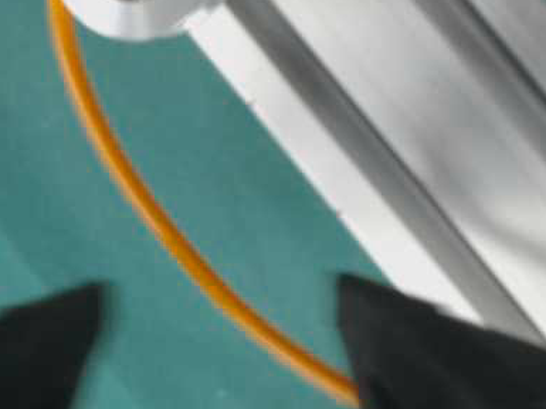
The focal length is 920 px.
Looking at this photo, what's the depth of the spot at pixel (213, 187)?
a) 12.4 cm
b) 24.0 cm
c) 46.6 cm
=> b
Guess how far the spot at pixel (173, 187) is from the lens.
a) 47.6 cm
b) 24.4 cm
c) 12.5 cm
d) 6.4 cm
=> b
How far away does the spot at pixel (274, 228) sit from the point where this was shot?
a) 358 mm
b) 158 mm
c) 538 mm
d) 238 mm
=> d
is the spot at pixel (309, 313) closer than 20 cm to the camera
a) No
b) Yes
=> a
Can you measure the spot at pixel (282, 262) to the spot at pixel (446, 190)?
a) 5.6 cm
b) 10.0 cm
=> a
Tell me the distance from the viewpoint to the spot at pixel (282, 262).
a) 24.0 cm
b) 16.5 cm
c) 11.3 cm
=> a
